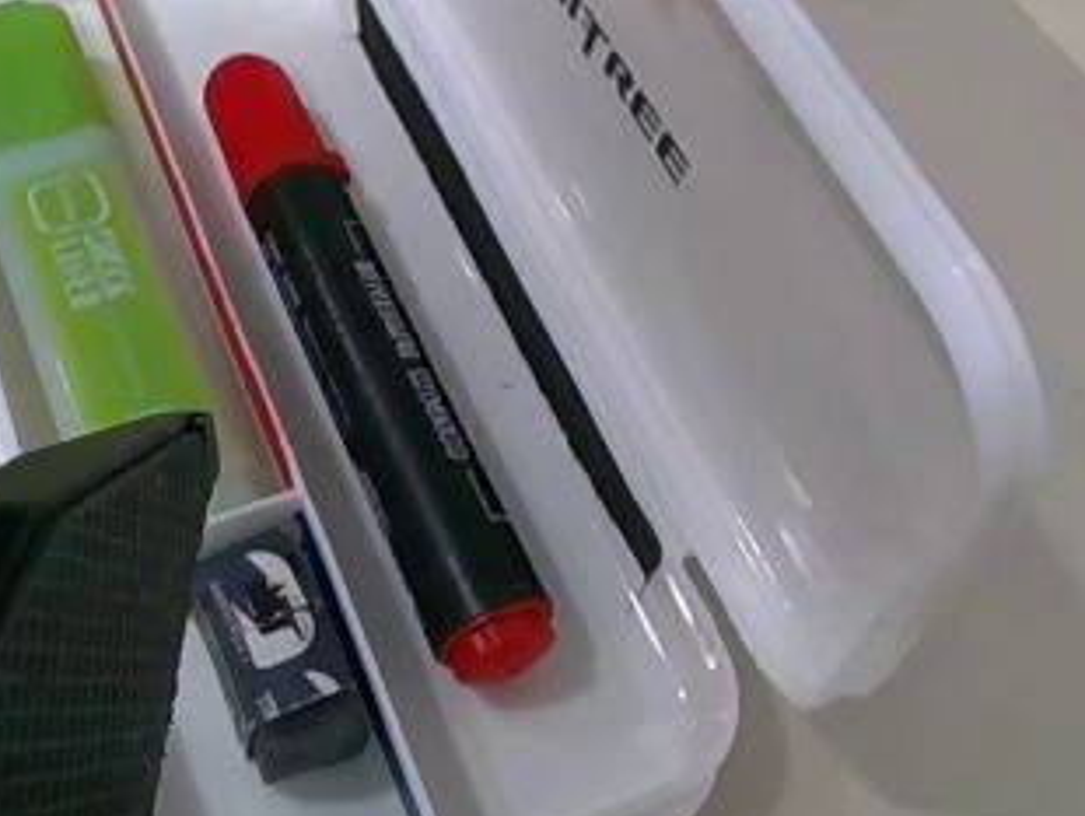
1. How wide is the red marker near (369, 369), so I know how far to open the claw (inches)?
0.7 in
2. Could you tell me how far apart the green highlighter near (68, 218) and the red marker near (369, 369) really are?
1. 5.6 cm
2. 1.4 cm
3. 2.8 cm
1
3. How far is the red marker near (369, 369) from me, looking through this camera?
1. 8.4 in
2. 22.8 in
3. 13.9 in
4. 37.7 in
1
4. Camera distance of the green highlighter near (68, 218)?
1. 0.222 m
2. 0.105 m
1
